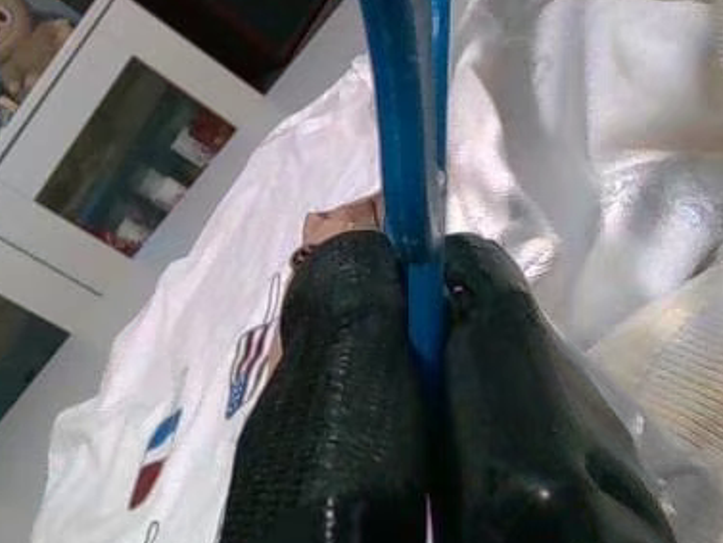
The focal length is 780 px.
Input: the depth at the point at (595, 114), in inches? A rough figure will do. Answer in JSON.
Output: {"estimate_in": 7}
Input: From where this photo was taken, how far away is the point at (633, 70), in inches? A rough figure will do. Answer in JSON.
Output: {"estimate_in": 7}
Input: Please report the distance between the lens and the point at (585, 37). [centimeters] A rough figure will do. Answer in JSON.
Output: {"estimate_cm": 19}
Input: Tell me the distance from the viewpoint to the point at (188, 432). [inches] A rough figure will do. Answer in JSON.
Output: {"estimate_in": 16}
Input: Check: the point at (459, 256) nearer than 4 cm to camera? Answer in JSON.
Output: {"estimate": false}
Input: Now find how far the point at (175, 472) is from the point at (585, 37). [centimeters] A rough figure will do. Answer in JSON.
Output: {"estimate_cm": 29}
